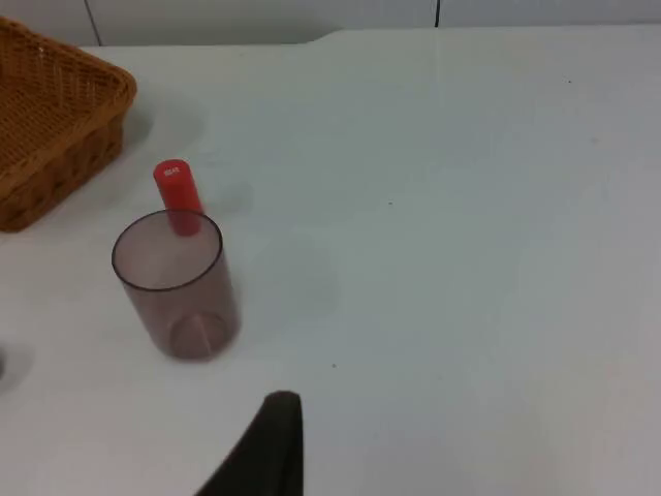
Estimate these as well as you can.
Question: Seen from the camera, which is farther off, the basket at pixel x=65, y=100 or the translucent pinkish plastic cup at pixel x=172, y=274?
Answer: basket

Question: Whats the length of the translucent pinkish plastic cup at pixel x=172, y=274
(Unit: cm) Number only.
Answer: 10.7

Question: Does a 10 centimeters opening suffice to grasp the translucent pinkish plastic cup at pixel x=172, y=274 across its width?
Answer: Yes

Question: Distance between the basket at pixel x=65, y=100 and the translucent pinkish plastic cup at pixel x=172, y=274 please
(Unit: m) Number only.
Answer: 0.299

